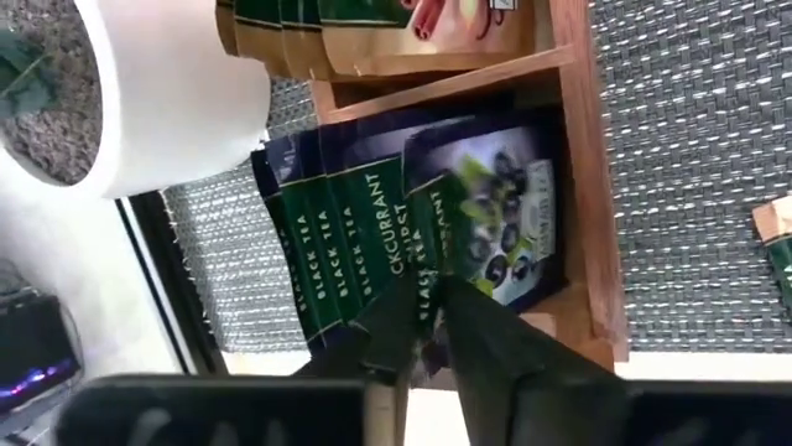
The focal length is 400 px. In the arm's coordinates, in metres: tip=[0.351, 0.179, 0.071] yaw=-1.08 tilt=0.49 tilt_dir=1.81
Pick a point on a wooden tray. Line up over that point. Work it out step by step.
Wooden tray: pixel (590, 186)
Going straight down, the gripper lands at: (493, 244)
Error right in the picture: about 0.034 m
Error up in the picture: about 0.030 m
Picture right, in the arm's axes = (cos(yaw), sin(yaw)) = (cos(-1.08), sin(-1.08)) = (0.471, -0.882)
Picture up, in the arm's axes = (-sin(yaw), cos(yaw)) = (0.882, 0.471)
Move = error right * picture right + error up * picture up = 0.034 * (0.471, -0.882) + 0.030 * (0.882, 0.471) = (0.042, -0.016) m
New position = tip + move = (0.351, 0.179) + (0.042, -0.016) = (0.393, 0.163) m
Distance to move = sqrt(0.042^2 + (-0.016)^2) = 0.045 m
Lined up before moving (within 0.02 m)? 0.045 >= 0.02, so no
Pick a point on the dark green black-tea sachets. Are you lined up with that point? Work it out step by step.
Dark green black-tea sachets: pixel (373, 229)
Going straight down, the gripper lands at: (493, 244)
Error right in the picture: about -0.012 m
Error up in the picture: about 0.020 m
Picture right, in the arm's axes = (cos(yaw), sin(yaw)) = (cos(-1.08), sin(-1.08)) = (0.471, -0.882)
Picture up, in the arm's axes = (-sin(yaw), cos(yaw)) = (0.882, 0.471)
Move = error right * picture right + error up * picture up = -0.012 * (0.471, -0.882) + 0.020 * (0.882, 0.471) = (0.012, 0.020) m
New position = tip + move = (0.351, 0.179) + (0.012, 0.020) = (0.363, 0.199) m
Distance to move = sqrt(0.012^2 + 0.020^2) = 0.023 m
Lined up (within 0.02 m)? 0.023 >= 0.02, so no
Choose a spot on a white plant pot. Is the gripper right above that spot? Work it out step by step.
White plant pot: pixel (161, 100)
Going straight down, the gripper lands at: (493, 244)
Error right in the picture: about -0.102 m
Error up in the picture: about 0.055 m
Picture right, in the arm's axes = (cos(yaw), sin(yaw)) = (cos(-1.08), sin(-1.08)) = (0.471, -0.882)
Picture up, in the arm's axes = (-sin(yaw), cos(yaw)) = (0.882, 0.471)
Move = error right * picture right + error up * picture up = -0.102 * (0.471, -0.882) + 0.055 * (0.882, 0.471) = (0.000, 0.116) m
New position = tip + move = (0.351, 0.179) + (0.000, 0.116) = (0.351, 0.295) m
Distance to move = sqrt(0.000^2 + 0.116^2) = 0.116 m
Lined up (within 0.02 m)? 0.116 >= 0.02, so no
